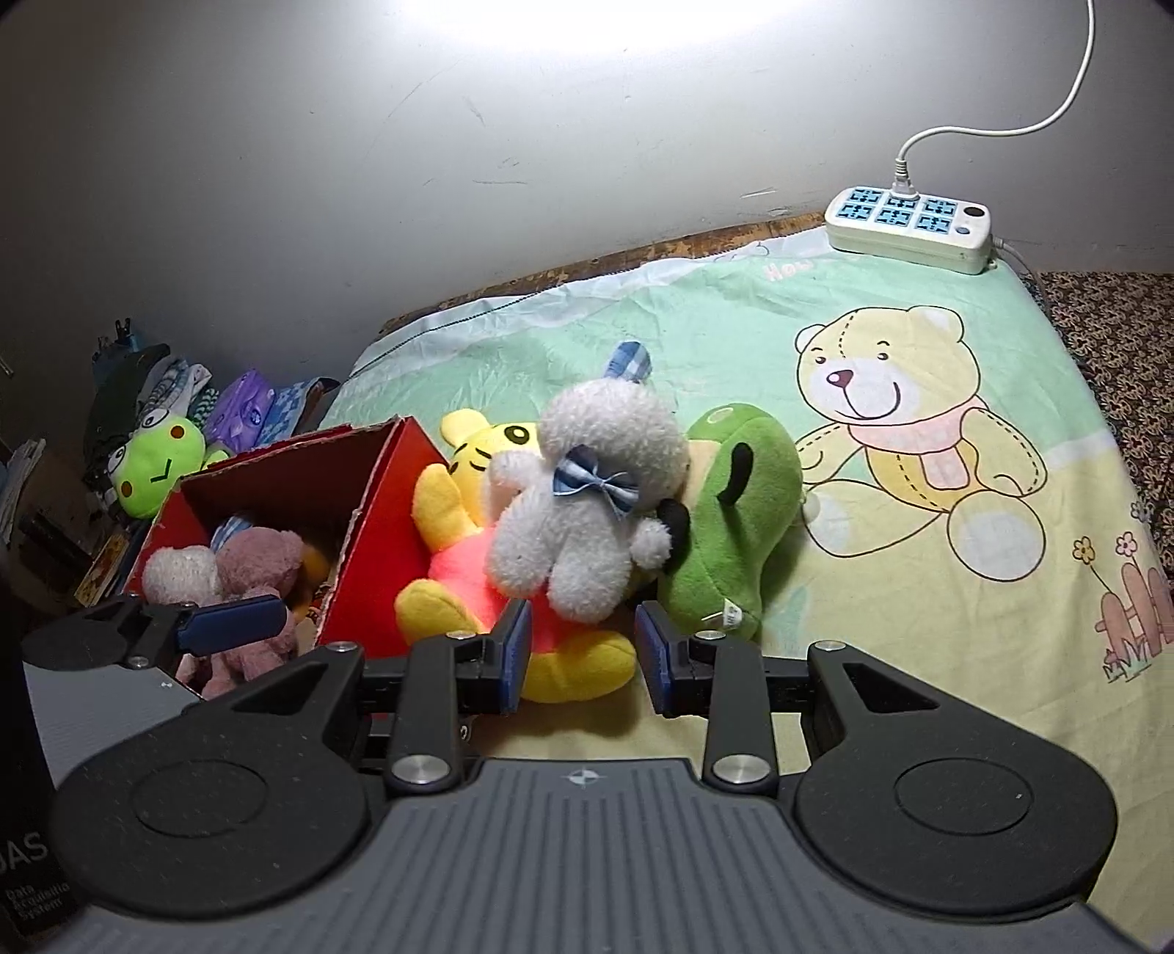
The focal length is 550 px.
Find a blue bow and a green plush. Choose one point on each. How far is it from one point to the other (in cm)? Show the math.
Blue bow: pixel (579, 477), depth: about 25.5 cm
Green plush: pixel (734, 529), depth: about 25.8 cm
Gap across the image: about 7.9 cm
Depth gap = 25.8 - 25.5 = 0.3 cm
Distance = sqrt(gap across the image^2 + depth gap^2) = sqrt(7.9^2 + 0.3^2) = 7.9 cm
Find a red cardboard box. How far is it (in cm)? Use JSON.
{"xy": [367, 507], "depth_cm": 26.3}
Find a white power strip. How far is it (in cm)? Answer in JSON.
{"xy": [910, 221], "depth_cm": 40.3}
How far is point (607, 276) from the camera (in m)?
0.547
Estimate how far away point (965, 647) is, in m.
0.224
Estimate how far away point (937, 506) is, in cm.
27.9
